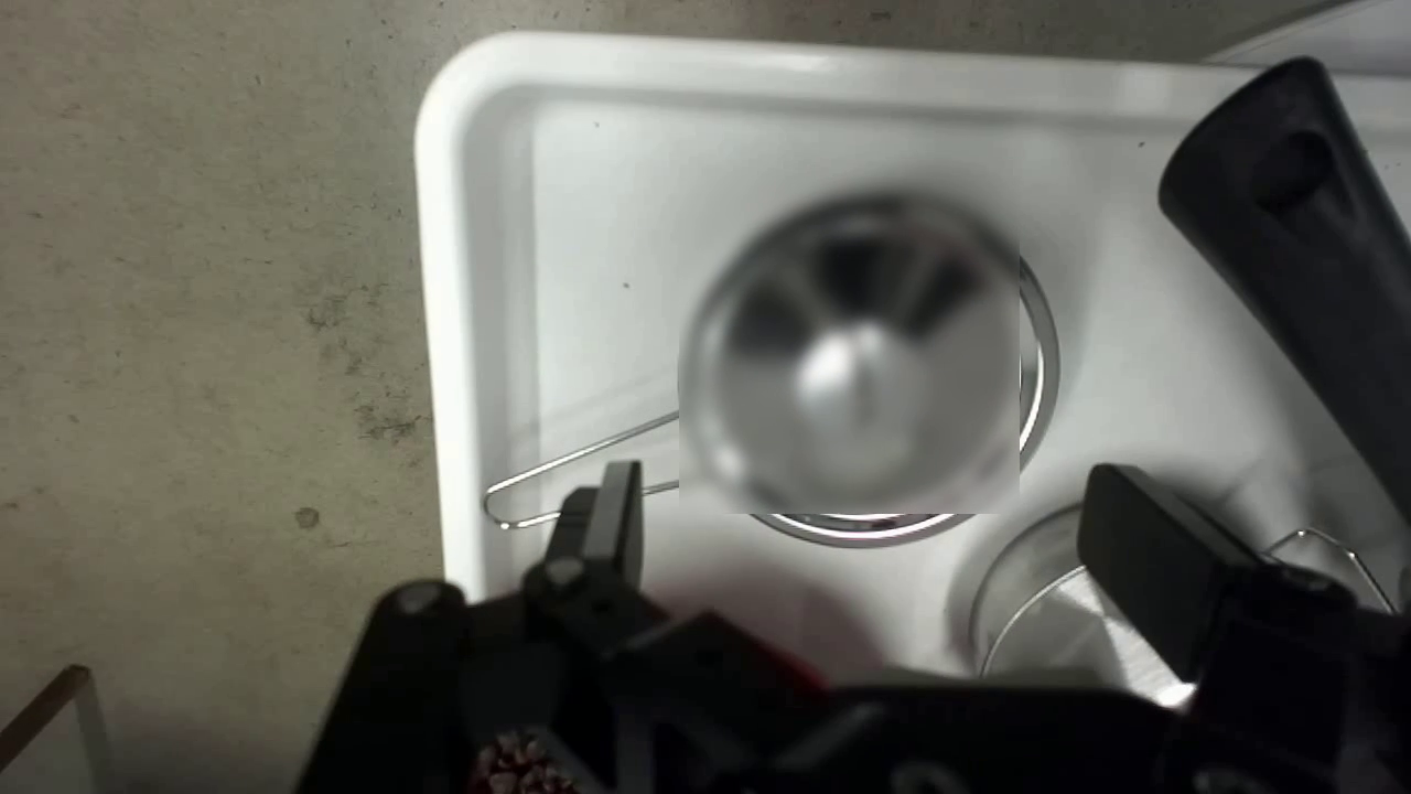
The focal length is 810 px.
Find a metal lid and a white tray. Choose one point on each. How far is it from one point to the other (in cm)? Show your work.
Metal lid: pixel (855, 408), depth ≈ 22.2 cm
White tray: pixel (449, 330), depth ≈ 22.4 cm
Difference in the image plane ≈ 11.4 cm
Depth difference = 22.4 - 22.2 = 0.2 cm
Total distance = sqrt(difference in the image plane^2 + depth difference^2) = sqrt(11.4^2 + 0.2^2) = 11.4 cm
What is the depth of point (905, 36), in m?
0.890
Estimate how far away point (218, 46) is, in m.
0.974
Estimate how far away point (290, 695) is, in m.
1.293
